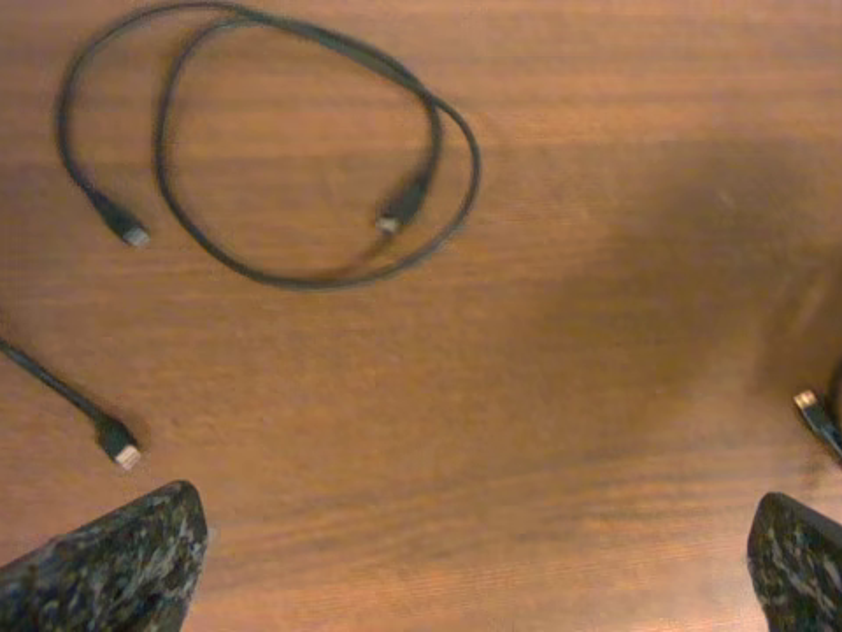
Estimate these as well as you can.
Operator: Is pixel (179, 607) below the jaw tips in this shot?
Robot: yes
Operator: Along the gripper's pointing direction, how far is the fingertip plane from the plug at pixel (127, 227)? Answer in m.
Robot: 0.283 meters
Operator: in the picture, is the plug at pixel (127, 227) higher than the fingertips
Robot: yes
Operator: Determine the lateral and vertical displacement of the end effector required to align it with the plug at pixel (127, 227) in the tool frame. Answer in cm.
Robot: 23.4 centimeters left, 3.7 centimeters down
